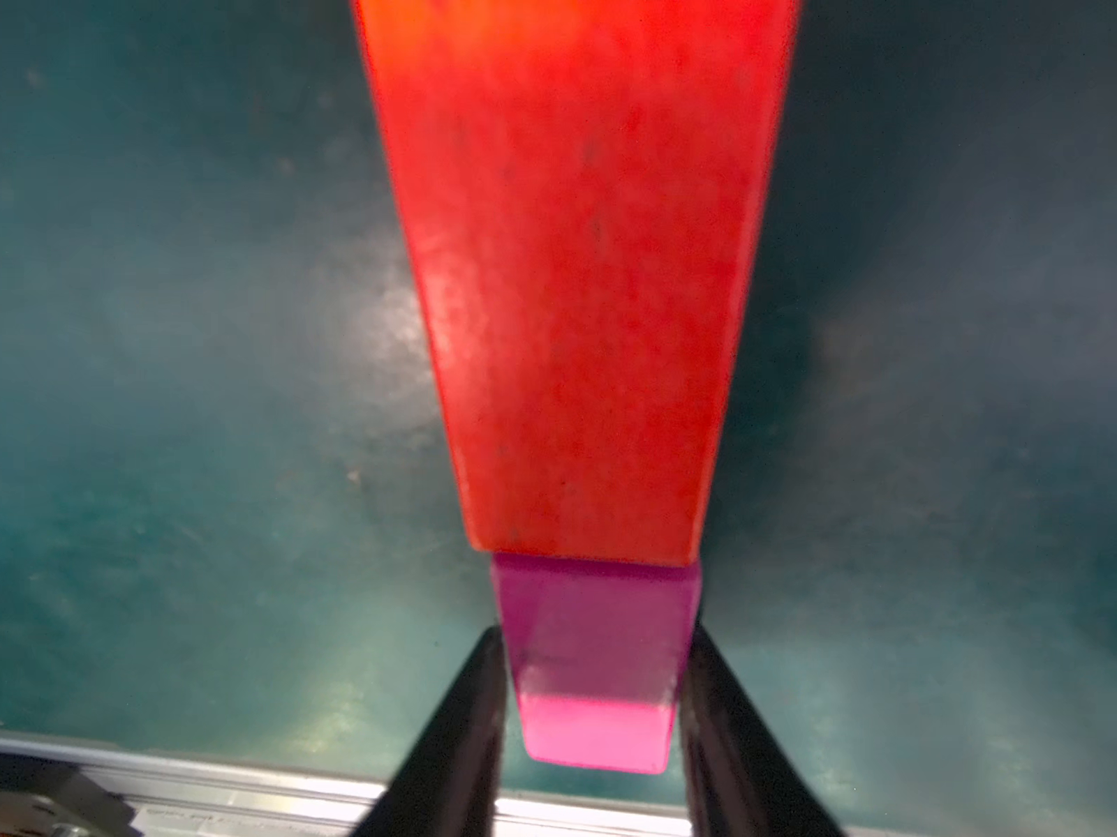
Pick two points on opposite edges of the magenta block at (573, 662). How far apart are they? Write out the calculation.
Physical size ≈ 3.0 cm
Edges: (509, 659), (682, 669)
Apparent size = sqrt((682 - 509)^2 + (669 - 659)^2) = 173 px
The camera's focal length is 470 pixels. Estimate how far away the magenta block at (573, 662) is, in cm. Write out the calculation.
Distance from the camera = focal length * physical size / apparent size = 470 * 3.0 / 173 = 8.2 cm
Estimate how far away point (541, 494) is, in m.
0.060
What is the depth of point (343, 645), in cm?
11.1
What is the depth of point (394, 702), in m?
0.124
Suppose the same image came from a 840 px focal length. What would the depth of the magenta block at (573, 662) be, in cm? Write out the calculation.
Distance from the camera = focal length * physical size / apparent size = 840 * 3.0 / 173 = 14.6 cm
